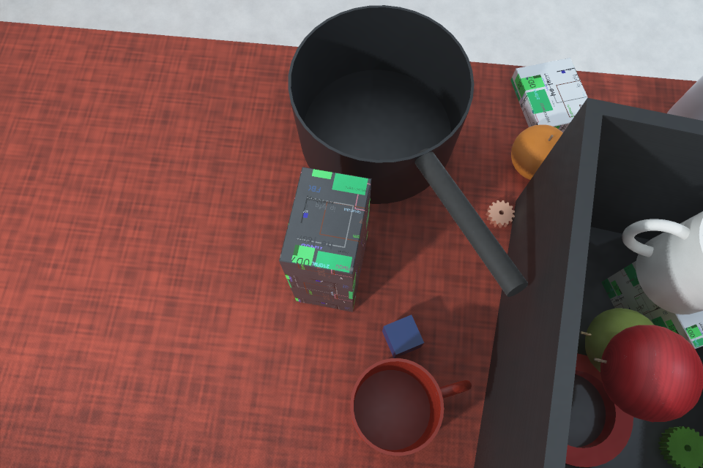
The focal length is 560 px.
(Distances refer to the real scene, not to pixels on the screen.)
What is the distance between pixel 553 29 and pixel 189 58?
119.2cm

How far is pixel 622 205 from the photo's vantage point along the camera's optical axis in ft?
1.948

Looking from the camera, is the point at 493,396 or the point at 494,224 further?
the point at 494,224

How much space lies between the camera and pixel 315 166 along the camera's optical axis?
65.4cm

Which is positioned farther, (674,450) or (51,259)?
(51,259)

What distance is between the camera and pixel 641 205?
0.584 m

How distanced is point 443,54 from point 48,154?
0.502 meters

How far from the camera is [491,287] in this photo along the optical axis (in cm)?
63.8

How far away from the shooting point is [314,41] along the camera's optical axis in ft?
2.078

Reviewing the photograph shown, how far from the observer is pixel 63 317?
2.061 ft

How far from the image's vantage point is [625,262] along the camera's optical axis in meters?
0.644

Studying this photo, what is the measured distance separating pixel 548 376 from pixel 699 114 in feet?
1.425

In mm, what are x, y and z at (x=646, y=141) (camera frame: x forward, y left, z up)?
(481, -255, 80)

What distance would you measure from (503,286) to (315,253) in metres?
0.170

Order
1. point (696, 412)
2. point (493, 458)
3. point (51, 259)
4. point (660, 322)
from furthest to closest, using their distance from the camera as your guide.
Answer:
point (51, 259) > point (696, 412) > point (660, 322) > point (493, 458)

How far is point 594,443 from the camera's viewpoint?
56.9 centimetres

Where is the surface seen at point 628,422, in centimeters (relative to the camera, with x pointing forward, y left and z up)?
(56.2, -28.0, -19.1)

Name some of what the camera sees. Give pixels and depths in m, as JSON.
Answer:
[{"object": "pot", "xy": [391, 112], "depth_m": 0.713}]
